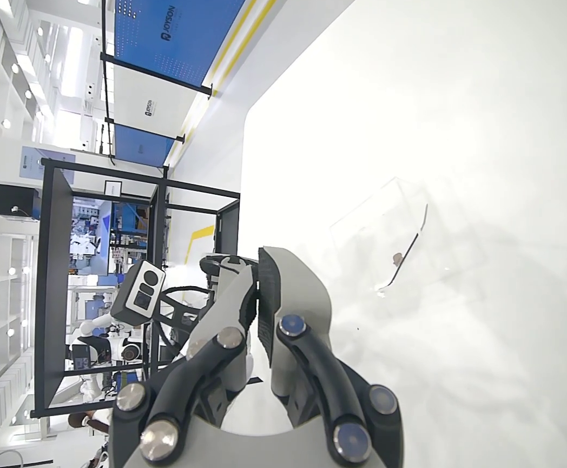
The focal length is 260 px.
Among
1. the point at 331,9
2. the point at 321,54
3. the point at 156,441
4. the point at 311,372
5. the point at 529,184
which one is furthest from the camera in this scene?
the point at 331,9

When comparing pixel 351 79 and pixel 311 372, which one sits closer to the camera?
pixel 311 372

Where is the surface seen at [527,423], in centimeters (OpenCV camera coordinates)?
(17.7, 13.5, 17.1)

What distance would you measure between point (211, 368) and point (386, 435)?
0.162 ft

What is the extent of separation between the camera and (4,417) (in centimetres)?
328.4

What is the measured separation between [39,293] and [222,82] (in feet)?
11.685

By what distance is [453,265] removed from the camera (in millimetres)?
235

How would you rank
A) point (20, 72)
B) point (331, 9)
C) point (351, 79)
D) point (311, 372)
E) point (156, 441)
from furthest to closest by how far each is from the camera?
point (20, 72) → point (331, 9) → point (351, 79) → point (311, 372) → point (156, 441)

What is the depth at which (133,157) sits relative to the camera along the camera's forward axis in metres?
4.745

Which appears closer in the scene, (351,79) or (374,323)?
(374,323)

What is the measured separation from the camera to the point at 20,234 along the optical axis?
3.948 meters

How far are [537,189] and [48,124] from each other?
20.784 ft

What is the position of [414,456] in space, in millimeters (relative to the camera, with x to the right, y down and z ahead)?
(127, 216, 231)

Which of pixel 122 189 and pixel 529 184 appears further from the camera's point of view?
pixel 122 189

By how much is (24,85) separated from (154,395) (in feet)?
21.341

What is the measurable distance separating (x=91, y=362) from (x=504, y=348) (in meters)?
2.353

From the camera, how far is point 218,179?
302.0cm

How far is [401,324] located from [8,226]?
18.964ft

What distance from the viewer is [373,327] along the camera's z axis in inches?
11.57

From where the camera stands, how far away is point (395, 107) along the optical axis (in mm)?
312

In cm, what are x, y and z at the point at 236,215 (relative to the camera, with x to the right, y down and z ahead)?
(-22.8, -6.3, 122.7)

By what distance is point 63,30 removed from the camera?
3.941 metres

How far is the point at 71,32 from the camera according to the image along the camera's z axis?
392.4 cm
